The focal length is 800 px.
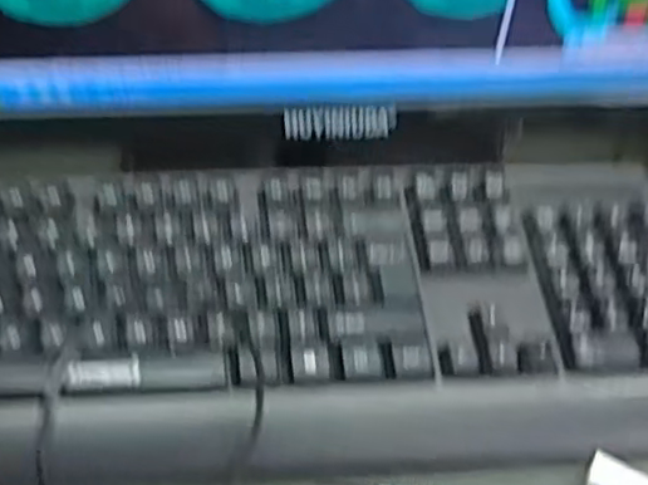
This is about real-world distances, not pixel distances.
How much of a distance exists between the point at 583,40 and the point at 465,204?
9.5 cm

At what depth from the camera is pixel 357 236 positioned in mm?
408

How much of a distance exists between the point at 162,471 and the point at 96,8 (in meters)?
0.209

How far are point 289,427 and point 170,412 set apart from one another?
54 mm

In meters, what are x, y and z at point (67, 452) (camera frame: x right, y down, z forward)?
(-0.112, 0.092, 0.337)

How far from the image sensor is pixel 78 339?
1.176 feet

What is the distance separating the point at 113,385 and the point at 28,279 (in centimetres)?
6.9

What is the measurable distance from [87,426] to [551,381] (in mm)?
217

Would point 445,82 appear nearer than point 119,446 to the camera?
No

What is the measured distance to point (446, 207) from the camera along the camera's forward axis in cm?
42.7

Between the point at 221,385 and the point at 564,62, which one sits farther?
the point at 564,62

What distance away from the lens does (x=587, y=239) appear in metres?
0.427

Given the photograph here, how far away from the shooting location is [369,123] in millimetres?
415

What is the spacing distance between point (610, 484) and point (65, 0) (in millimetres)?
327

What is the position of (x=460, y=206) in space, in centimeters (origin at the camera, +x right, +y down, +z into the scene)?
(7.0, -1.8, 42.9)

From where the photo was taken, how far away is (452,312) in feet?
1.297

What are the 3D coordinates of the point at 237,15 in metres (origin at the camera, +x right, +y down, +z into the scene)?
(-0.040, -0.103, 0.372)

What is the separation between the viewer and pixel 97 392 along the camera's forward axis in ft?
1.140

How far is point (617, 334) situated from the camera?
0.398 m

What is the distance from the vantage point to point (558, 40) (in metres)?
0.407

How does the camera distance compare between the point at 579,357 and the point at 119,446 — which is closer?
the point at 119,446
